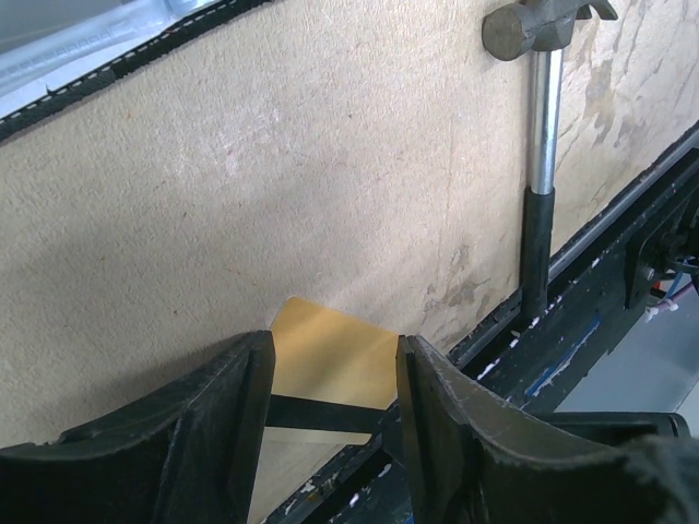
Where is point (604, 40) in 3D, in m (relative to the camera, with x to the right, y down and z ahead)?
(0.121, -0.105, 0.219)

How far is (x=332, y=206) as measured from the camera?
151 millimetres

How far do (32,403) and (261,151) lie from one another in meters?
0.08

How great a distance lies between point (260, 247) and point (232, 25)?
58 mm

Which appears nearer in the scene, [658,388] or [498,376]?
[498,376]

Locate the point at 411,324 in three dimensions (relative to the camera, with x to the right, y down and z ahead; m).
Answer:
(0.027, 0.027, 0.204)

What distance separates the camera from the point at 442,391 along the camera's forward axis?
3.70 inches

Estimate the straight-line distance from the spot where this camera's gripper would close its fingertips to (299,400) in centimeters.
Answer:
4.0

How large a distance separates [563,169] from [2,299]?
9.38 inches

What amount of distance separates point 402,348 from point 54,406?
91 millimetres

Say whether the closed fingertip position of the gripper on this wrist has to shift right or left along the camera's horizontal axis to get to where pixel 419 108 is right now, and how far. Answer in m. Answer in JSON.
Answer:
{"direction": "right", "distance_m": 0.029}

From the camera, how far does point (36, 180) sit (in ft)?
0.32

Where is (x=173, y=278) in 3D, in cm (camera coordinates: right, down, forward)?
(-4.7, 0.4, 12.5)

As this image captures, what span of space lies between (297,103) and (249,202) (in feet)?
0.10

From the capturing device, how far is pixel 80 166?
0.332 feet

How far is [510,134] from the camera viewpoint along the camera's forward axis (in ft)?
0.65

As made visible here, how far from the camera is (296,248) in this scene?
147 mm

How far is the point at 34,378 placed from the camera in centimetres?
11.1

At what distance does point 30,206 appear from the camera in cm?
9.8

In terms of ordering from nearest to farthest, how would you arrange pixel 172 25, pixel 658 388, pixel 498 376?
1. pixel 172 25
2. pixel 498 376
3. pixel 658 388

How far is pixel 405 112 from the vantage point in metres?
0.16

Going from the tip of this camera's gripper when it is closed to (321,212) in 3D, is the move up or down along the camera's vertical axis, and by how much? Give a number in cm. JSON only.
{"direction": "up", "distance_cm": 4.1}

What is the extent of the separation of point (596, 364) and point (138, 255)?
1.260ft

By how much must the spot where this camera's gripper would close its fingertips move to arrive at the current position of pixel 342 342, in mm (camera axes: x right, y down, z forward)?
(3, 5, 30)

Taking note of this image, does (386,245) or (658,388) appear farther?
(658,388)

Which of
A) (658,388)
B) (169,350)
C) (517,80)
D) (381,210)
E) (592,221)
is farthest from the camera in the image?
(658,388)
